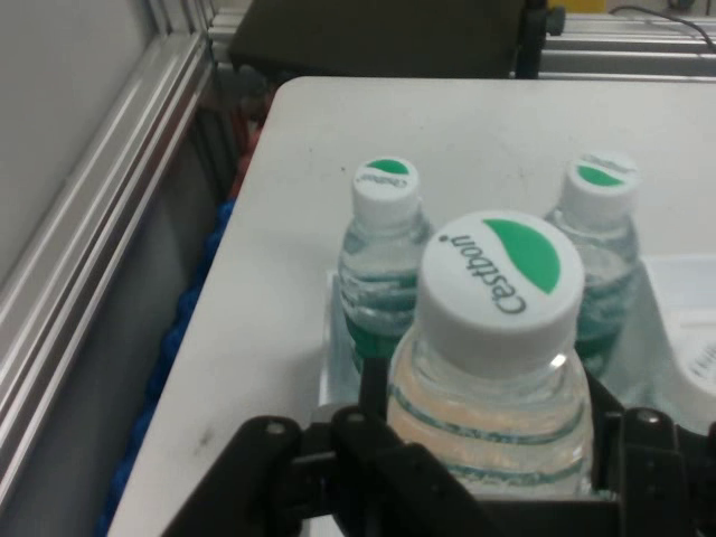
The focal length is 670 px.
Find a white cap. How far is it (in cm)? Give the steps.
Pixel: (386, 184)
Edge pixels: (384, 158), (387, 225)
Size in pixels = √((387 - 384)² + (225 - 158)²) = 67 px
True size ≈ 3.3 cm
Depth = focal length · true size / size in pixels = 670 · 3.3 / 67 = 33.0 cm
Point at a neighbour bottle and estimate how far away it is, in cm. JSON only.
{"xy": [388, 232], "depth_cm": 32.5}
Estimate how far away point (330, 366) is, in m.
0.391
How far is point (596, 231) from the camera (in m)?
0.315
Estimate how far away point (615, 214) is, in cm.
30.5
